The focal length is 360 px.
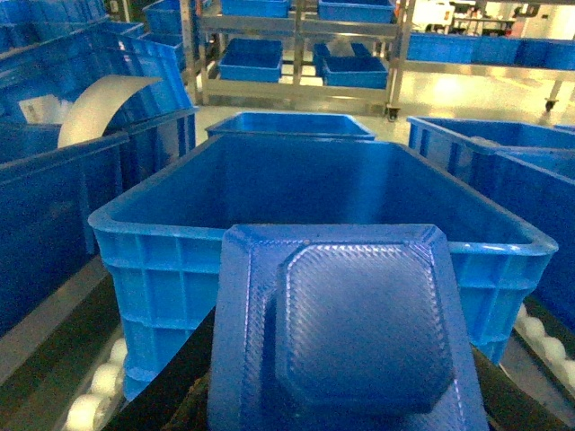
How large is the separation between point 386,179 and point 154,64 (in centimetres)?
58.0

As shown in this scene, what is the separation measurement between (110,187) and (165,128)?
0.285 m

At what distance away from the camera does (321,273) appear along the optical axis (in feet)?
0.202

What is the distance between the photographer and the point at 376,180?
0.624 metres

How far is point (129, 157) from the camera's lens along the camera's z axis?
0.629m

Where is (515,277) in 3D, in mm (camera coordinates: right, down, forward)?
(147, 35, 242)

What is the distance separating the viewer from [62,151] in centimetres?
43.3

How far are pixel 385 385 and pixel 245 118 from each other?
1015 mm

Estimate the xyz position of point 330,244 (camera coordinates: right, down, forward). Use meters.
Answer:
(0.006, 0.003, 0.064)

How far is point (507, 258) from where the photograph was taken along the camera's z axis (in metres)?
0.231

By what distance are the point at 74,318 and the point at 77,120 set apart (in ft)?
1.086

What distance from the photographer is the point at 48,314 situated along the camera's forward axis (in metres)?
0.367

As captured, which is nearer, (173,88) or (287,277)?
(287,277)

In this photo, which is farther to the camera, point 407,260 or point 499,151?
point 499,151

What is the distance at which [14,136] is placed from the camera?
580 mm

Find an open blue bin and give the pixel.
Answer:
(314, 192)

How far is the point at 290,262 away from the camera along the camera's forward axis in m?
0.061

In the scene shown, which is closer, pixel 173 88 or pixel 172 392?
pixel 172 392
